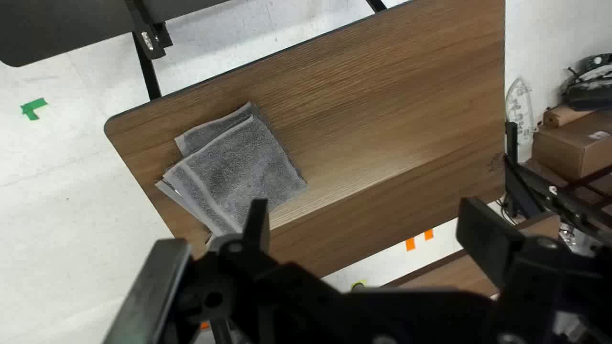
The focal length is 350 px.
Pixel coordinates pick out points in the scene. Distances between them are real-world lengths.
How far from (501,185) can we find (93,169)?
3.876 ft

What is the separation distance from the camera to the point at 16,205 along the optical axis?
3.767 feet

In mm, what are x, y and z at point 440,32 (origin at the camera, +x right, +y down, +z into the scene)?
(201, -215, 535)

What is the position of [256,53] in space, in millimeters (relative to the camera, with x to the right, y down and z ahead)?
(-165, -385, 1124)

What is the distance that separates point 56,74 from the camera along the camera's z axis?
1.00 metres

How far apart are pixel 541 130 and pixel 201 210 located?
4.982 feet

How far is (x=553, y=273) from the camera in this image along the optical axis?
94 millimetres

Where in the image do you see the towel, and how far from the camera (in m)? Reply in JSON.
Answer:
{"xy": [238, 166], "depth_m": 0.542}

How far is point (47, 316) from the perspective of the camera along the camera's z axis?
137.1 centimetres

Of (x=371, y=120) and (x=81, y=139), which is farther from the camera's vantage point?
(x=81, y=139)

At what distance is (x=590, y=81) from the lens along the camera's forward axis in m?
1.40

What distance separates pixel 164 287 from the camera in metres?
0.09

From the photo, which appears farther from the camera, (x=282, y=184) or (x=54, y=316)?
(x=54, y=316)

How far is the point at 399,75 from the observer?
0.55 metres

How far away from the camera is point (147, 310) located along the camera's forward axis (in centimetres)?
8.6

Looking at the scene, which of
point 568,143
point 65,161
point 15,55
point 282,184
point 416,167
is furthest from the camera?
point 568,143

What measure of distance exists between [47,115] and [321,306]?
1250mm

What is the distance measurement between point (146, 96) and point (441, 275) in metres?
0.97
